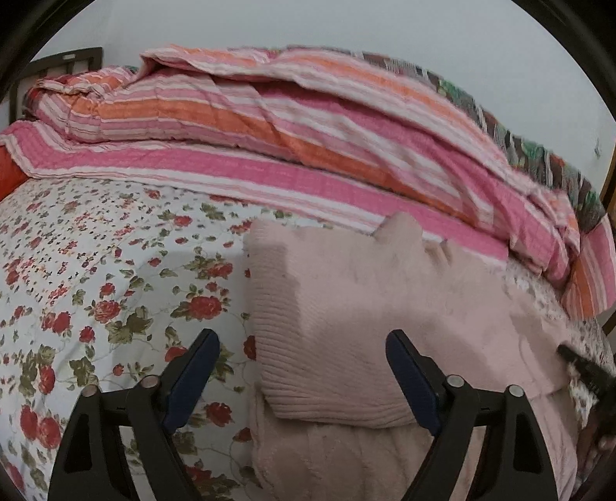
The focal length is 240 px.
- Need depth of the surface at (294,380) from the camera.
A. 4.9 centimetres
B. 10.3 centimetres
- B. 10.3 centimetres
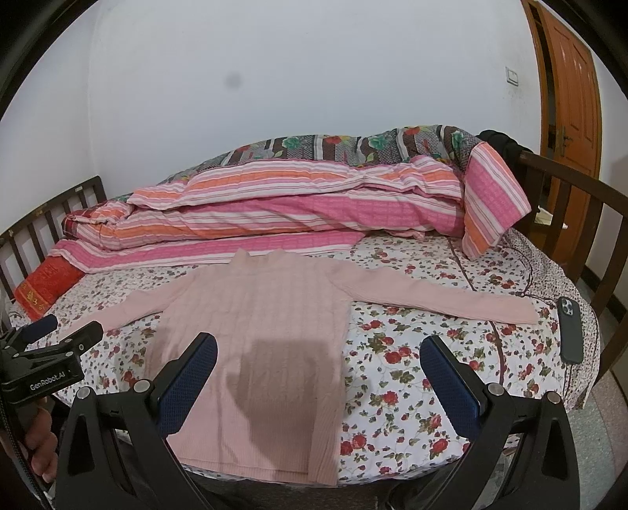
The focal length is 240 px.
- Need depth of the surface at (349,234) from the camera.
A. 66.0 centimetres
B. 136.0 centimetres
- A. 66.0 centimetres
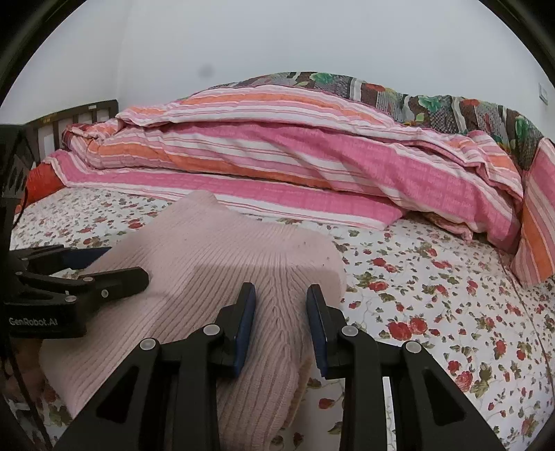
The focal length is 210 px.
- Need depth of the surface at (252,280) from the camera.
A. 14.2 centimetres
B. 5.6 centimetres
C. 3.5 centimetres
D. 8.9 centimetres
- A. 14.2 centimetres
